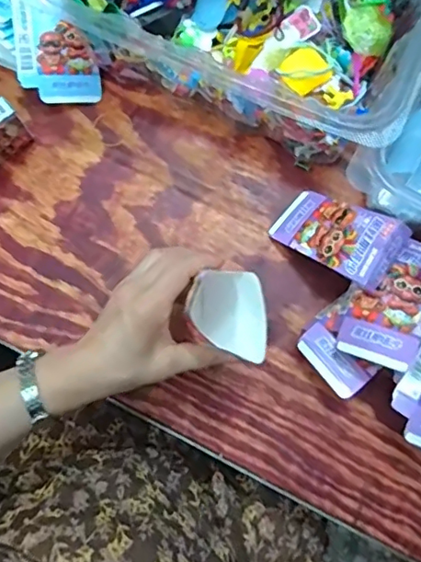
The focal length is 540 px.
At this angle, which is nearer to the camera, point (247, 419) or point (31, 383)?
point (31, 383)

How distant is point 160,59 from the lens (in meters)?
0.490

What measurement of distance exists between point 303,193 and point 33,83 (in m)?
0.306

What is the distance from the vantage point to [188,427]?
51.7cm

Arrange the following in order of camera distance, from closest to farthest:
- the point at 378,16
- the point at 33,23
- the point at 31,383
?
the point at 31,383
the point at 378,16
the point at 33,23

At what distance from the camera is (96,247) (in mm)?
548

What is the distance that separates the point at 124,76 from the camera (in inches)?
22.29

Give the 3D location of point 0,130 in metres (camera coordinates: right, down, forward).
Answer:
(-0.203, -0.146, 0.512)

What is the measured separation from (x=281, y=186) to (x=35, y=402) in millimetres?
309

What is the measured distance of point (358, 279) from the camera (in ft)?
1.550

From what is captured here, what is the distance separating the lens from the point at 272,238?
0.545 metres

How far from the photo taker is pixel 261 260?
0.542 meters

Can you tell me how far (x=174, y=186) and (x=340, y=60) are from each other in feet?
0.688

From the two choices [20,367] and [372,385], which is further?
[372,385]

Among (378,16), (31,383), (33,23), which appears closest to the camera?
(31,383)

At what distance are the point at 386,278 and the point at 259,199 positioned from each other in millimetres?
151

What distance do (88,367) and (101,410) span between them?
7.51 inches

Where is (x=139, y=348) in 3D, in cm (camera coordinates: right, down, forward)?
(-5.3, 4.8, 41.8)

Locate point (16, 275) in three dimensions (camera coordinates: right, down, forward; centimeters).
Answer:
(-19.2, -0.8, 54.5)

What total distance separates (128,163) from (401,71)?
286 millimetres

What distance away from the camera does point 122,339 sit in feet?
1.356

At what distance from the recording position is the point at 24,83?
0.546 meters

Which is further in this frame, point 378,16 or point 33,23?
point 33,23
